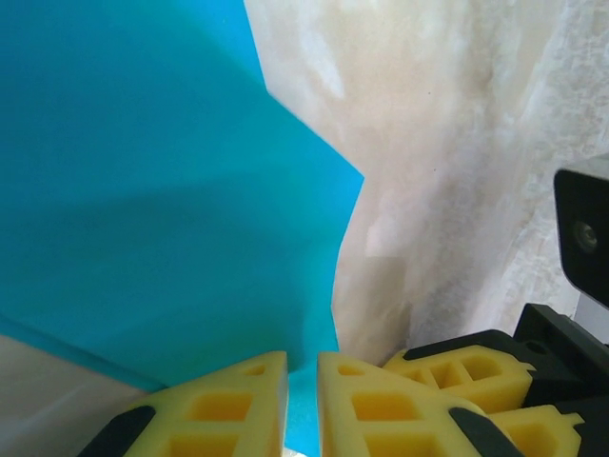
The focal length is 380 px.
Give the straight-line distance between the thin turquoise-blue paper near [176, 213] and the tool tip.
2.1 in.
